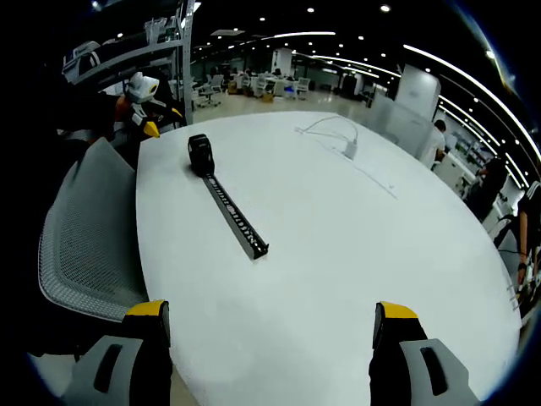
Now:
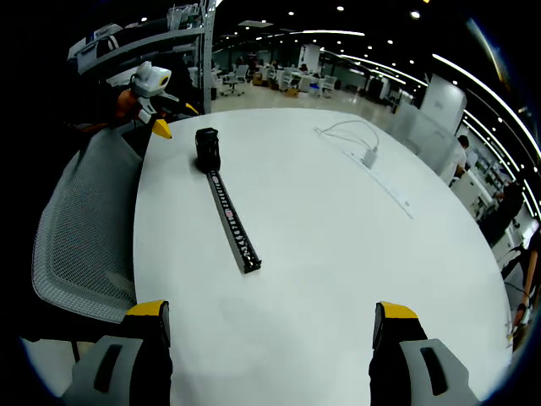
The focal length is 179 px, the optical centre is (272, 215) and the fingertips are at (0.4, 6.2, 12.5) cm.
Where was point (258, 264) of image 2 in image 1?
[265, 248]
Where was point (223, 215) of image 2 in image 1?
[225, 210]
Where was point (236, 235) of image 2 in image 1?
[240, 226]
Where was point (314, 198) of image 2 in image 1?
[305, 189]
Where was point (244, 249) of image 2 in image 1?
[250, 238]
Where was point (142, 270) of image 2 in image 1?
[150, 268]
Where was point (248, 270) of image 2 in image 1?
[258, 255]
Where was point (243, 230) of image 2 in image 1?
[247, 221]
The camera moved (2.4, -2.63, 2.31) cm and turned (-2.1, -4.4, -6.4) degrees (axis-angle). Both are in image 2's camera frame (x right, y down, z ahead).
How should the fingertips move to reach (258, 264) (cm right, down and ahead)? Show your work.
In image 1: (265, 248)
Lens distortion: small
Without the rotation = (265, 248) rotated by (2.1, 4.4, 6.4) degrees = (275, 241)
Disparity in y = 241 - 264 = -23 px
Pixels from centre = 241 - 215 = 26 px
Depth = (focal length * move down - pixels from centre * move ahead) / disparity = (179 * (-2.63) - 26 * 2.31) / (-23) = (-470.77 - 60.06) / (-23) = -530.83 / (-23) = 23.1 cm
Right of the camera ≈ -1.8 cm
Down from the camera ≈ 6.5 cm
From the fingertips = (right, down, depth) - fingertips = (-1.8, 6.5, 23.1) - (0.4, 6.2, 12.5) = (-2.2, 0.3, 10.6) cm
Would closing now pinch that exact spot? no
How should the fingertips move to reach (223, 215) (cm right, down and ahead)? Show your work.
In image 1: (225, 210)
Lens distortion: small
Without the rotation = (225, 210) rotated by (2.1, 4.4, 6.4) degrees = (241, 199)
Disparity in x = 241 - 223 = 18 px
Pixels from centre = 241 - 272 = -31 px
Depth = (focal length * move right - pixels from centre * move ahead) / disparity = (179 * 2.4 - (-31) * 2.31) / 18 = (429.6 - (-71.61)) / 18 = 501.21 / 18 = 27.8 cm
Right of the camera = (x - centre x) * depth / focal length = (223 - 272) * 27.8 / 179 = -7.6 cm
Down from the camera = (y - centre y) * depth / focal length = (215 - 215) * 27.8 / 179 = 0.0 cm
From the fingertips = (right, down, depth) - fingertips = (-7.6, 0.0, 27.8) - (0.4, 6.2, 12.5) = (-8.0, -6.2, 15.3) cm
Would closing now pinch that exact spot? no
